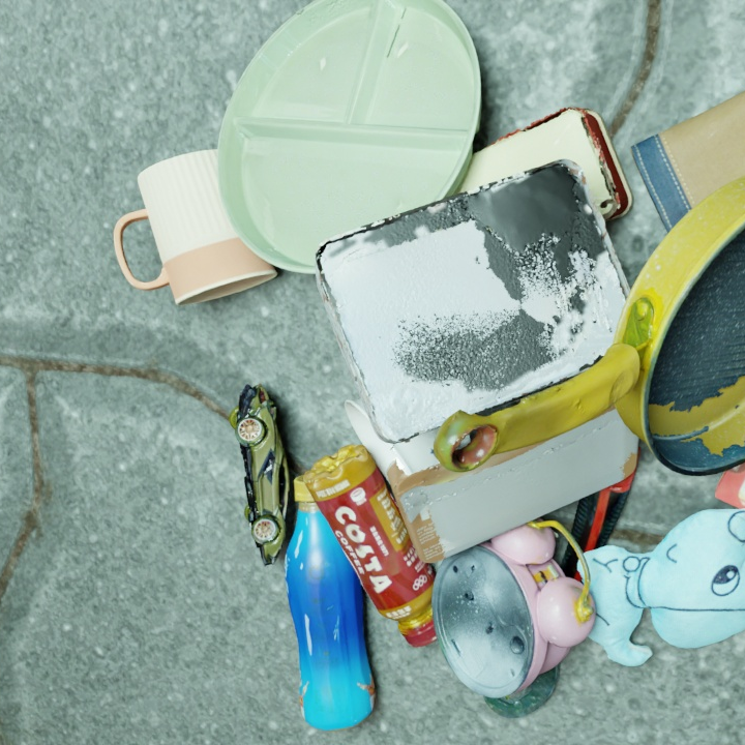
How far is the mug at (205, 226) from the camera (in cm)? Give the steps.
Edge pixels: (147, 167), (214, 299)
Physical size ≈ 12.0 cm
Size in pixels = √((214 - 147)² + (299 - 167)²) = 148 px
Focal length ≈ 950 px
Distance = focal length × physical size / size in pixels = 950 × 12.0 / 148 = 77.0 cm
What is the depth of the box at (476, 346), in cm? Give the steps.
Edge pixels: (432, 203), (552, 511)
Physical size ≈ 21.6 cm
Size in pixels = √((552 - 432)² + (511 - 203)²) = 331 px
Distance = focal length × physical size / size in pixels = 950 × 21.6 / 331 = 62.0 cm
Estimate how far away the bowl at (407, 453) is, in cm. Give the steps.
Edge pixels: (345, 400), (404, 492)
Physical size ≈ 8.6 cm
Size in pixels = √((404 - 345)² + (492 - 400)²) = 109 px
Distance = focal length × physical size / size in pixels = 950 × 8.6 / 109 = 75.0 cm
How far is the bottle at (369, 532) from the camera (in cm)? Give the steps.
Edge pixels: (325, 456), (432, 642)
Physical size ≈ 17.7 cm
Size in pixels = √((432 - 325)² + (642 - 456)²) = 215 px
Distance = focal length × physical size / size in pixels = 950 × 17.7 / 215 = 78.2 cm
